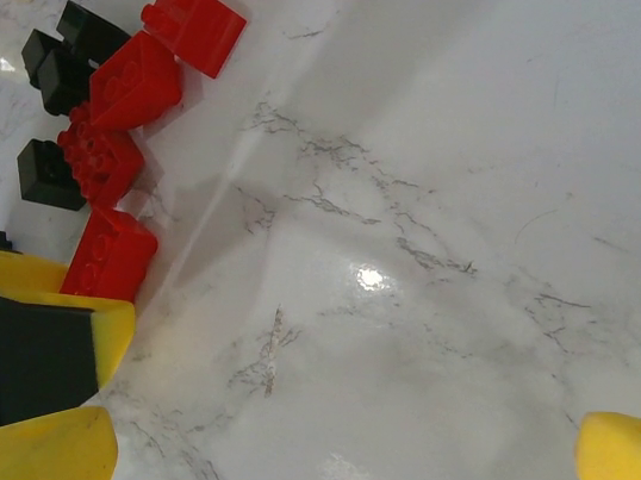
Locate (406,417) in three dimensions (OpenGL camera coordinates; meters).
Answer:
(0.027, -0.056, -0.146)

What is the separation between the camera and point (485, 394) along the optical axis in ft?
0.435

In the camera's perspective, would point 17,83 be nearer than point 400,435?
No

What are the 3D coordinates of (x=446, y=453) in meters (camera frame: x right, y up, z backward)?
(0.038, -0.064, -0.137)

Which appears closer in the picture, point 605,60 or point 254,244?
point 605,60

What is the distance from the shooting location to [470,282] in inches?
5.56

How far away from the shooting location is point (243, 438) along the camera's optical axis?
185 millimetres

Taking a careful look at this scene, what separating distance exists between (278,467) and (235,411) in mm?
30

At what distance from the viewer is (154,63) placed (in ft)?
0.758

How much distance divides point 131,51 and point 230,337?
0.153 meters

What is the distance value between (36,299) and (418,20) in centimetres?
18.1

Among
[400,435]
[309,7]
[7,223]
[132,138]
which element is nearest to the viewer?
[400,435]

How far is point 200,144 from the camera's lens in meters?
0.232

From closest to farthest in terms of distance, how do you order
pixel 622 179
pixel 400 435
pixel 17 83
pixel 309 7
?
pixel 622 179 < pixel 400 435 < pixel 309 7 < pixel 17 83

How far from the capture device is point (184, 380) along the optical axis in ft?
0.694

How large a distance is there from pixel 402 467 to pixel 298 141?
0.128m

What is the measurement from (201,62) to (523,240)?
0.563ft

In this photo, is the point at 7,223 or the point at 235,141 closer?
the point at 235,141

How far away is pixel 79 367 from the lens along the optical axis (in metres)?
0.185

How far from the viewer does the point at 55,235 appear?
30.8 cm

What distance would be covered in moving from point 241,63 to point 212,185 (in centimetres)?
5.9

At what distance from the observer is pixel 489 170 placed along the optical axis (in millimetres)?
143

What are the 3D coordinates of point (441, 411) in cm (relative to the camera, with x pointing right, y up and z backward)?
(3.7, -5.2, -14.0)
